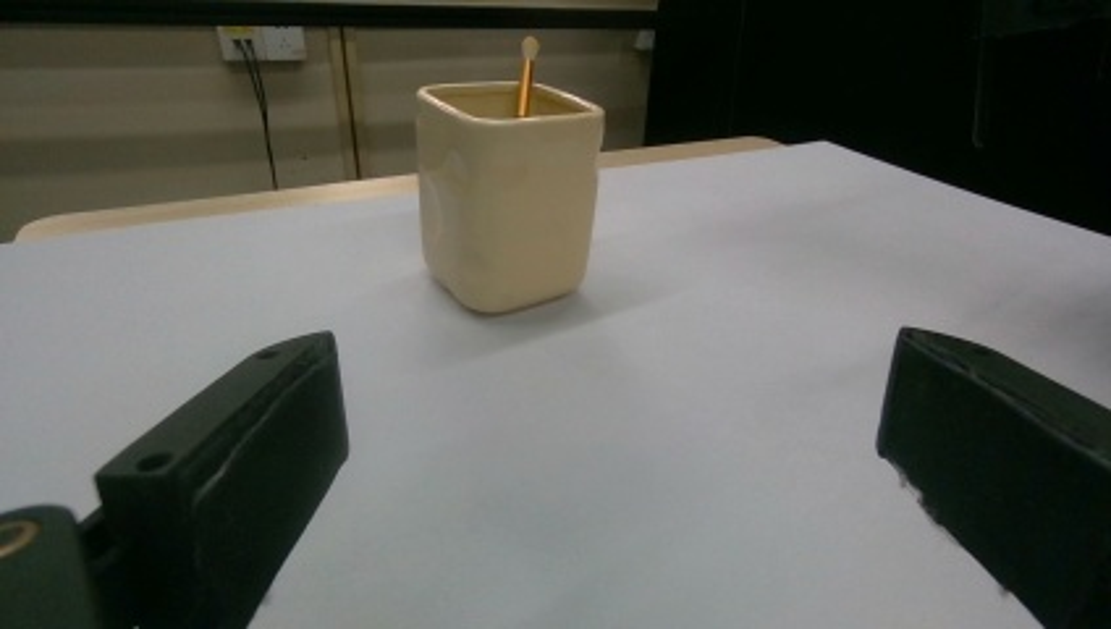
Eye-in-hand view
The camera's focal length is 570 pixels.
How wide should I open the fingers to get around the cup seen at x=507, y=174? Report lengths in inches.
3.8
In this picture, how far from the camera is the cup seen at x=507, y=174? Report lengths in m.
0.273
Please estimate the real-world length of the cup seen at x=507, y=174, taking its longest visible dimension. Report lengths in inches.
5.4
